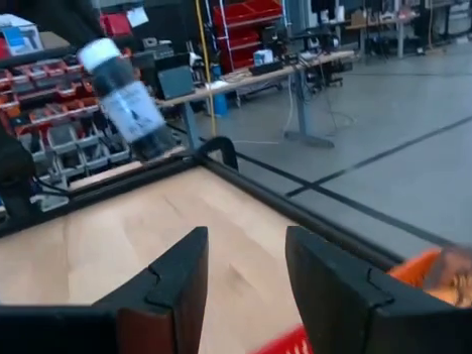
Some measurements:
<question>Would you need to subtract from the small dark bottle at 128,106's x-coordinate to reach the centre's x? Format: JSON</question>
<answer>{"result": "no"}</answer>
<question>If the photo were flipped upside down, which of the small dark bottle at 128,106 or the white cap at 99,50 would end up nearer the bottom edge? Format: JSON</question>
<answer>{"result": "the white cap"}</answer>
<question>After a pan to centre the white cap at 99,50 that stops halfway, on which side of centre does the white cap at 99,50 remain, left or right? Format: JSON</question>
<answer>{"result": "left"}</answer>
<question>To centre the small dark bottle at 128,106 in the frame, would a left or right pan of the camera help? Format: JSON</question>
<answer>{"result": "left"}</answer>
<question>Which side of the image has the white cap at 99,50 in it, left or right? Format: JSON</question>
<answer>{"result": "left"}</answer>
